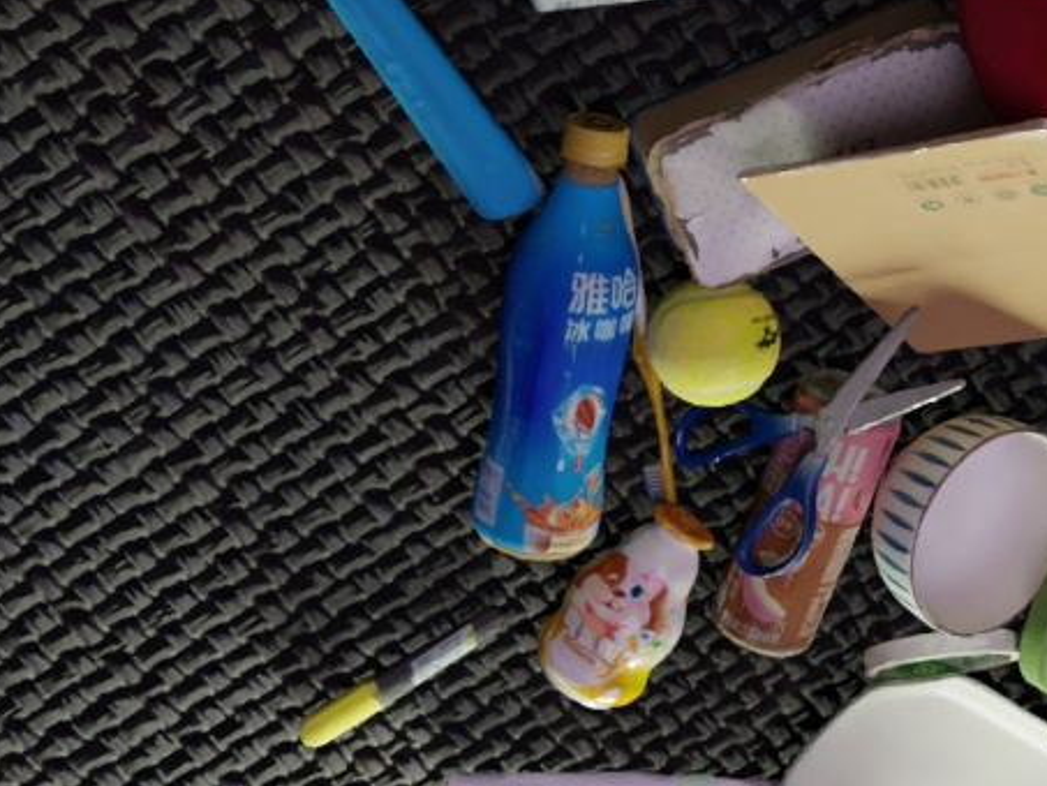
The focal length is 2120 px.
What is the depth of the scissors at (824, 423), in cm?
105.6
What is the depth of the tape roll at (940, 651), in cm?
115.6
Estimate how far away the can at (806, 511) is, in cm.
110.4
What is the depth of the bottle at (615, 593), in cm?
110.0
